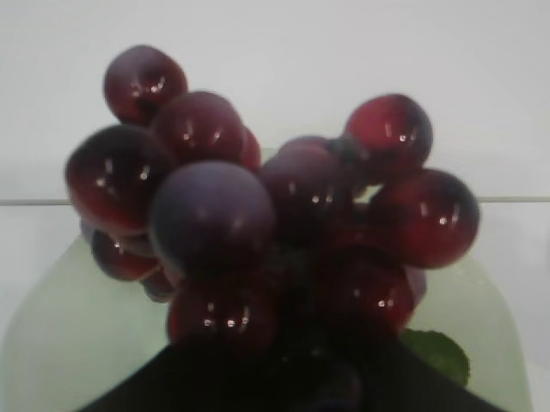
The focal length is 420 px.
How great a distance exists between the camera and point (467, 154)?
1.029ft

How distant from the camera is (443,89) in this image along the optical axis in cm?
34.7

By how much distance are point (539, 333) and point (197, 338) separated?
24.3 cm

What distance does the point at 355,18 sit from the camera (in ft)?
1.261

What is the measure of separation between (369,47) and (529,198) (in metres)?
0.175

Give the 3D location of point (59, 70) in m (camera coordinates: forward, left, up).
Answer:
(0.320, 0.162, 0.091)

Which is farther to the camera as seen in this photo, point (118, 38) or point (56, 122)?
point (118, 38)

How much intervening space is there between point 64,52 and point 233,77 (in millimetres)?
132

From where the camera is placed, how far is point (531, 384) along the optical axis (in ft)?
0.763

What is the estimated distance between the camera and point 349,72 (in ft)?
1.143

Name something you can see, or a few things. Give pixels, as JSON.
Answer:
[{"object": "plate", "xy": [59, 343]}]

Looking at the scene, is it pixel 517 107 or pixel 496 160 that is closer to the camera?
pixel 496 160

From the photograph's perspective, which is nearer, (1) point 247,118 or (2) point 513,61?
(1) point 247,118

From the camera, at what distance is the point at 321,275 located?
0.283 ft

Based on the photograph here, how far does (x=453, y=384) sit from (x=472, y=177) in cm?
26.4

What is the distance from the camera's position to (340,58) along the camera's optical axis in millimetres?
356

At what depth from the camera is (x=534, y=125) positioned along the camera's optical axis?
1.099 feet

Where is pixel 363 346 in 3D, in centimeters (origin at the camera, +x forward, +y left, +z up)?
(8.2, -1.7, -3.0)
